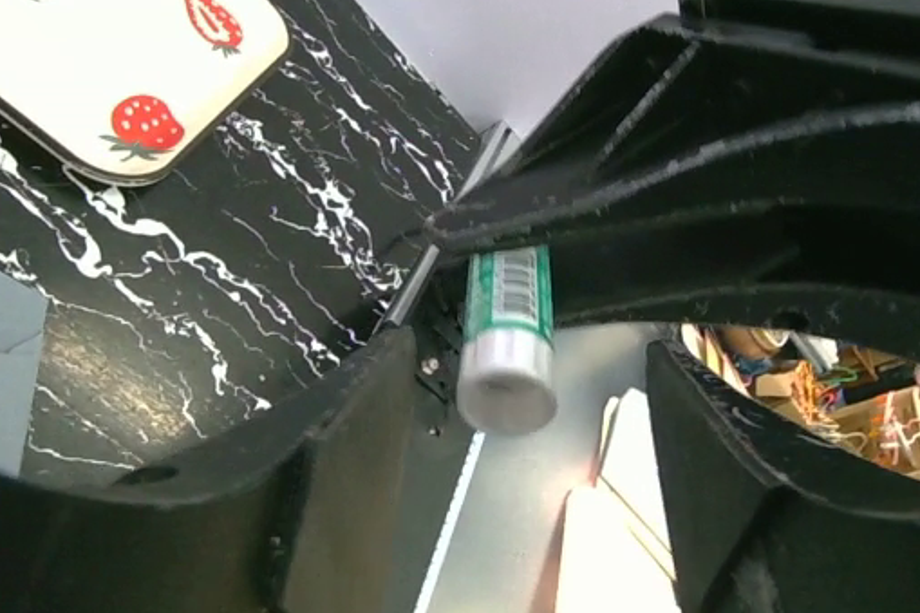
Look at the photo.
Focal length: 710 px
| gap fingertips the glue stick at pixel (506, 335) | 12 mm |
